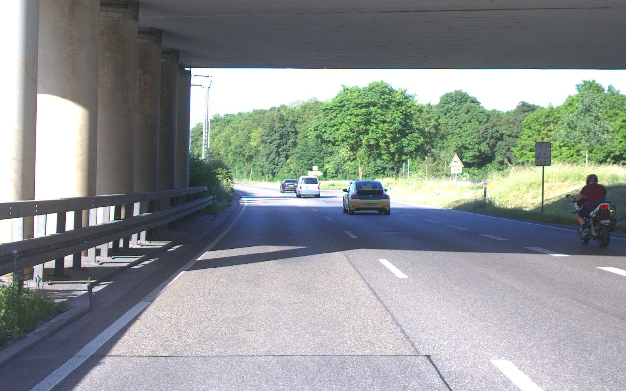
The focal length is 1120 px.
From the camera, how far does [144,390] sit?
27.1ft

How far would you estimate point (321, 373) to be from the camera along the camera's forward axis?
9.01m

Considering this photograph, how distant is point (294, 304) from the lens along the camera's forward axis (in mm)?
14028

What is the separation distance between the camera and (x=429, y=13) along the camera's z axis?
25406mm

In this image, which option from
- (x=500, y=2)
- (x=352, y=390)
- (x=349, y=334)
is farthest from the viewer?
(x=500, y=2)

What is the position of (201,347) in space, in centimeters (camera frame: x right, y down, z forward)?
(-102, 144, 1038)

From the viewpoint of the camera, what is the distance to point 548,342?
10.7m

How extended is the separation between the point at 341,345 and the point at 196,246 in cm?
1665

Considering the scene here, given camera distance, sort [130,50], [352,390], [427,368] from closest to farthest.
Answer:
[352,390]
[427,368]
[130,50]

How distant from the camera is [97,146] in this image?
20145 mm

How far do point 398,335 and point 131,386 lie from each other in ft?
11.9

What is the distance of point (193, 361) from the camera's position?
31.4ft

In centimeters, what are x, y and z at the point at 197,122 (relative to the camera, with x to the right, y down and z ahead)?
(-417, -252, 4118)

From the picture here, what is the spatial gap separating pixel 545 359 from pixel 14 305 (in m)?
5.22

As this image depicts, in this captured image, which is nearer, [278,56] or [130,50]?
[130,50]

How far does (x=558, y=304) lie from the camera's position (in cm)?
1399

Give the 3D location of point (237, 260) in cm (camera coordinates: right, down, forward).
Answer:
(-142, 133, 2174)

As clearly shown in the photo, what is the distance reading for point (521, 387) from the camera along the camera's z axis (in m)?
8.36

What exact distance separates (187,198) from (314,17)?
29.4 feet

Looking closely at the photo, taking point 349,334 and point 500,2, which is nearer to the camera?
point 349,334

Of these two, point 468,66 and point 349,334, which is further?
point 468,66

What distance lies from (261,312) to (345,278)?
182 inches

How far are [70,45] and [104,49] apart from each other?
67cm
